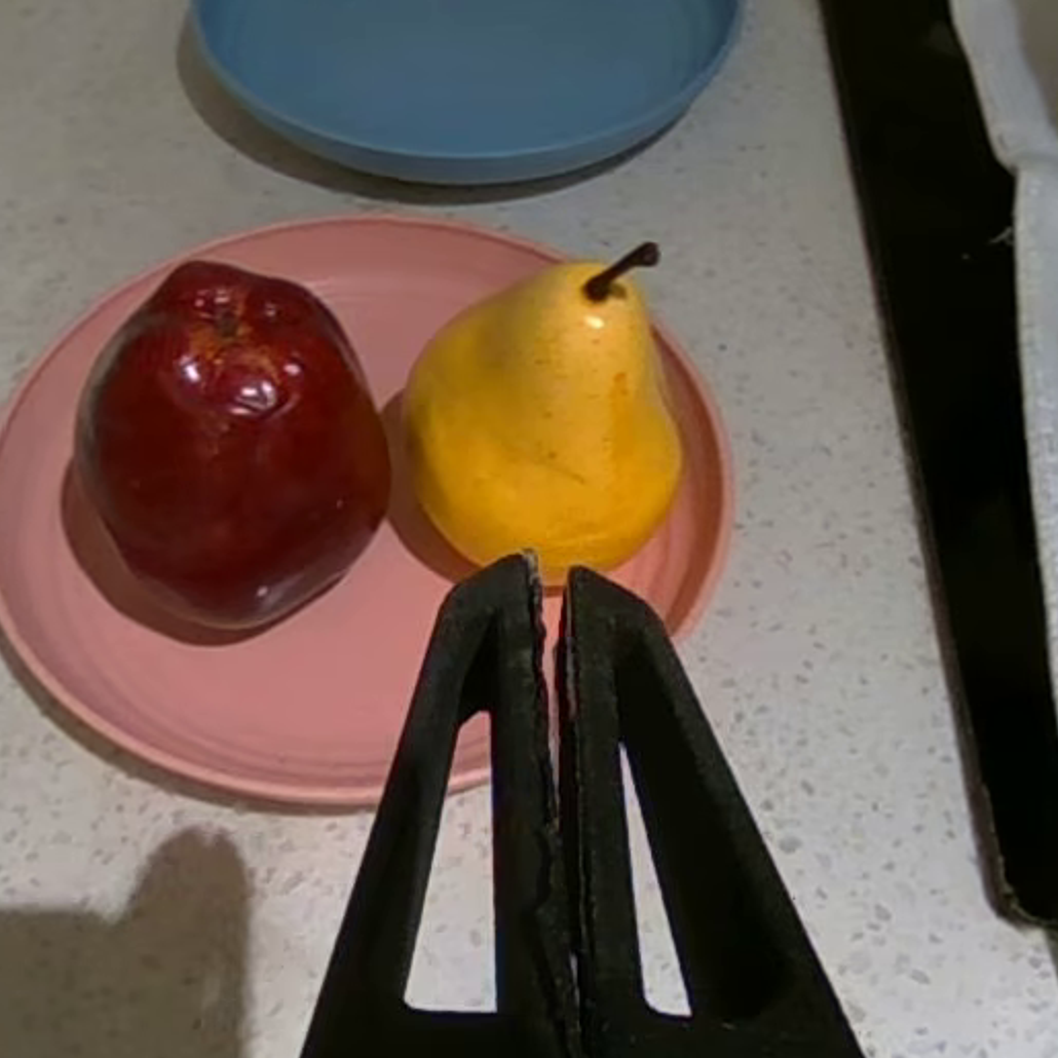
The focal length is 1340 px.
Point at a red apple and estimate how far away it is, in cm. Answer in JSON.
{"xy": [224, 436], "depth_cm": 28.3}
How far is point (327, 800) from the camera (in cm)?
28.7
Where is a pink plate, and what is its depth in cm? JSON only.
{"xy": [317, 715], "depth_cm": 31.3}
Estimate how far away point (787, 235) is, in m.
0.40
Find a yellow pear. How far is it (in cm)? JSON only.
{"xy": [543, 418], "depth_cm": 30.3}
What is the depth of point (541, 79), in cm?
43.0
